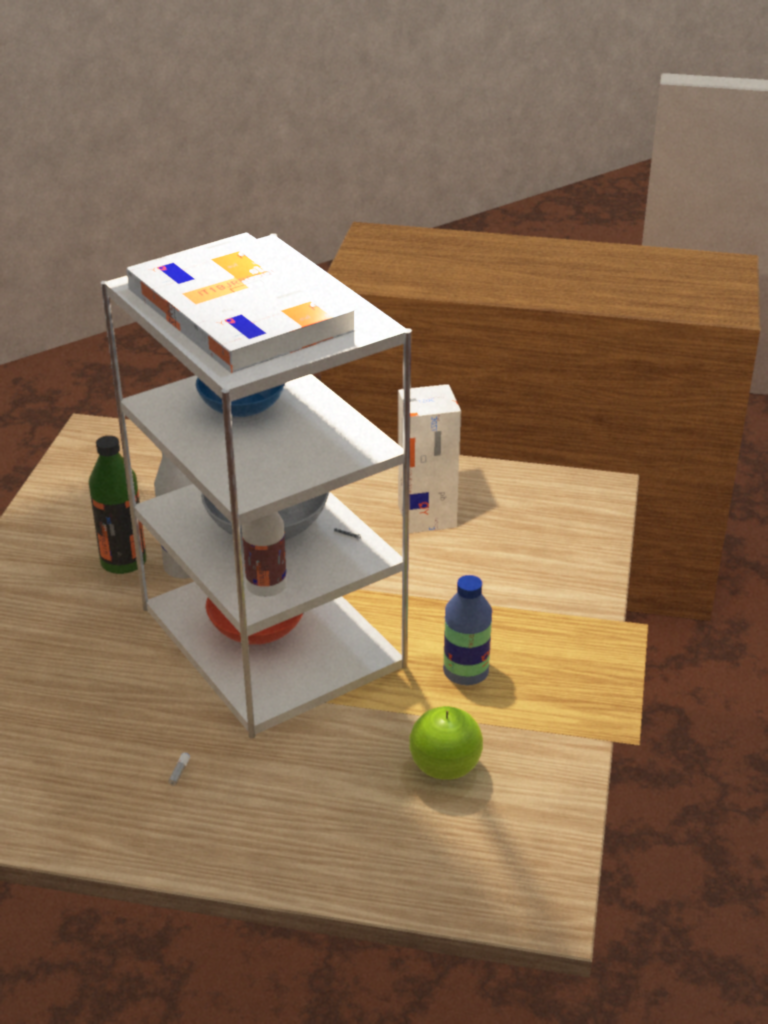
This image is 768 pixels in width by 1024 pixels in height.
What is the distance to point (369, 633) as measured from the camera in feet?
6.009

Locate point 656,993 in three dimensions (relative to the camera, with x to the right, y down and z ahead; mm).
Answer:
(461, 815, 2436)

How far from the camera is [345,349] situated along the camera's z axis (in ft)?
4.889

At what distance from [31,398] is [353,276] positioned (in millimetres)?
1391

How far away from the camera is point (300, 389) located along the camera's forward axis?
1.722m

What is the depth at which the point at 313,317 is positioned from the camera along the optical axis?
1.492 m

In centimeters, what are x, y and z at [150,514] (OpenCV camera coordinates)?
(-28.9, 0.3, 177.9)

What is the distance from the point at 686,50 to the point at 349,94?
4.886 ft

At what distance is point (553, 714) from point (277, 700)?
33.3 cm

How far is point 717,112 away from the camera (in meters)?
3.573

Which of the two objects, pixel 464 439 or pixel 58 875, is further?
pixel 464 439

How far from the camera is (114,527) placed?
1.908m

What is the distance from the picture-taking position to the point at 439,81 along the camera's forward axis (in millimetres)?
4601

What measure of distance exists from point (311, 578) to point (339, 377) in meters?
1.405

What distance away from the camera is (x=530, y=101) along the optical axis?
191.93 inches

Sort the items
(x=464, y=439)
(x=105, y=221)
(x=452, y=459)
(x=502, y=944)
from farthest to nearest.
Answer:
(x=105, y=221) > (x=464, y=439) > (x=452, y=459) > (x=502, y=944)

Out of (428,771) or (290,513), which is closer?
(428,771)
